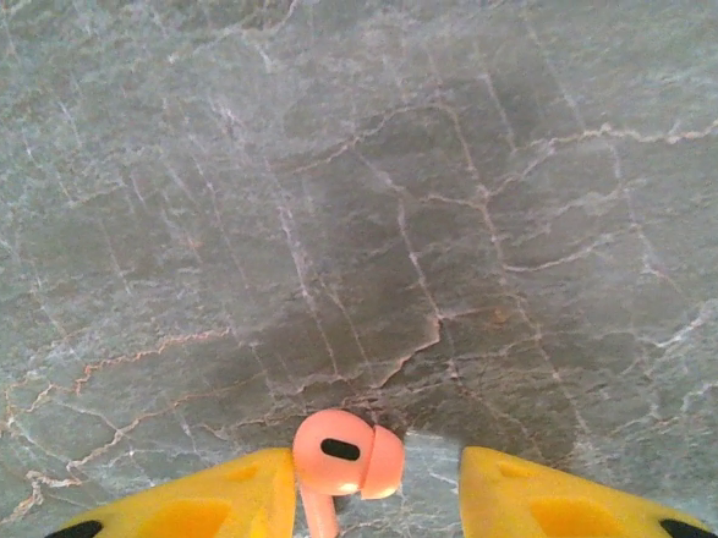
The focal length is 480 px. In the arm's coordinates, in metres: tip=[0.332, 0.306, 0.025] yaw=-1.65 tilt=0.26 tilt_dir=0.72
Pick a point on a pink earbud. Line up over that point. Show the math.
Pink earbud: at (343, 456)
Spot straight below the gripper: (377, 469)
Offset right in the picture ≈ -0.007 m
Offset up in the picture ≈ 0.002 m
Picture right, in the arm's axes = (cos(yaw), sin(yaw)) = (cos(-1.65), sin(-1.65)) = (-0.079, -0.997)
Picture up, in the arm's axes = (-sin(yaw), cos(yaw)) = (0.997, -0.079)
Move = offset right * picture right + offset up * picture up = -0.007 * (-0.079, -0.997) + 0.002 * (0.997, -0.079) = (0.003, 0.007) m
Target = tip + move = (0.332, 0.306) + (0.003, 0.007) = (0.335, 0.313) m
Length of the move = sqrt(0.003^2 + 0.007^2) = 0.008 m
Lined up before moving (within 0.02 m)? 0.008 < 0.02, so yes
